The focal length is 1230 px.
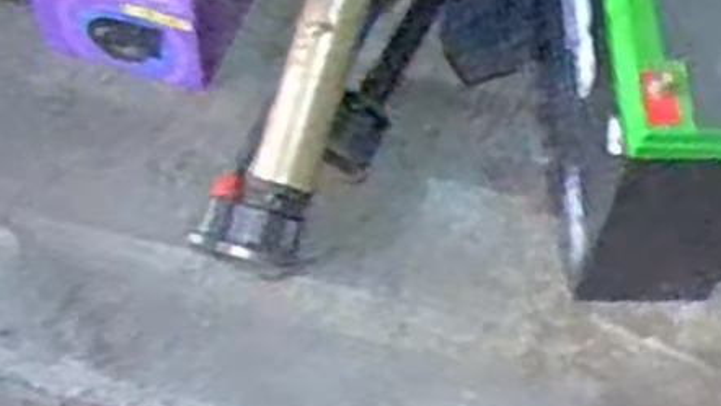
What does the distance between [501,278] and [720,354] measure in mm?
124

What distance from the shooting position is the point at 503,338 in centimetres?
66.2

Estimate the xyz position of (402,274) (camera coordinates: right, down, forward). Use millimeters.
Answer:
(23, 39, 675)

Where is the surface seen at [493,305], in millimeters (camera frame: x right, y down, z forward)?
(73, 56, 672)

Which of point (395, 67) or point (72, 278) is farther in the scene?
point (395, 67)

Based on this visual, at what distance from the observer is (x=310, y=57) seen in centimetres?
65.4

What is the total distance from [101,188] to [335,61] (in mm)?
149

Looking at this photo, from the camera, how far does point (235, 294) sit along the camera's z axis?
0.664 m

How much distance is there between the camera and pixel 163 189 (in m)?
0.692

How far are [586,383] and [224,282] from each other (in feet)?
0.657

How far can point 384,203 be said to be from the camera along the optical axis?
69.4 cm

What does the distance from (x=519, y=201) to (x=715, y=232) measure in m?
0.110

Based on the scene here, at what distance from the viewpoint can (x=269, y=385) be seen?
64.0 centimetres

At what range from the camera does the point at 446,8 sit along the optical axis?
0.753 meters

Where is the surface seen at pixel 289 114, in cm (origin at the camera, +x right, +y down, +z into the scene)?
(-3.8, -4.7, 65.3)

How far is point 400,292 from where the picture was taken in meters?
0.670

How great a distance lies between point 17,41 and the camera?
738 millimetres

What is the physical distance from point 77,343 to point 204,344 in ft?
0.215

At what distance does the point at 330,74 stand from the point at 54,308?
191mm
